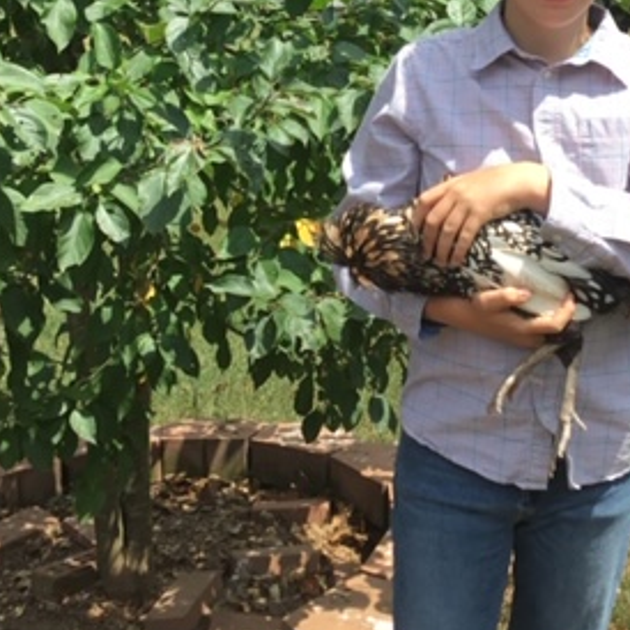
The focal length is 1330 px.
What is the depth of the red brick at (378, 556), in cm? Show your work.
Opposite edges: (390, 530), (390, 579)
Real size ≈ 11.9 cm
Apparent size = 579 - 530 = 49 px
Distance = focal length × real size / apparent size = 1330 × 11.9 / 49 = 323.0 cm
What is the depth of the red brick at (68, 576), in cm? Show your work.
Opposite edges: (30, 590), (97, 566)
Real size ≈ 17.7 cm
Apparent size = √((97 - 30)² + (590 - 566)²) = 71 px
Distance = focal length × real size / apparent size = 1330 × 17.7 / 71 = 331.6 cm
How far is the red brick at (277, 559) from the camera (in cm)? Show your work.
Opposite edges: (232, 564), (320, 560)
Real size ≈ 22.1 cm
Apparent size = √((320 - 232)² + (564 - 560)²) = 88 px
Distance = focal length × real size / apparent size = 1330 × 22.1 / 88 = 334.0 cm
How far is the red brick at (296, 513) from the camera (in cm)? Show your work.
Opposite edges: (252, 509), (331, 509)
Real size ≈ 21.7 cm
Apparent size = 331 - 252 = 79 px
Distance = focal length × real size / apparent size = 1330 × 21.7 / 79 = 365.3 cm
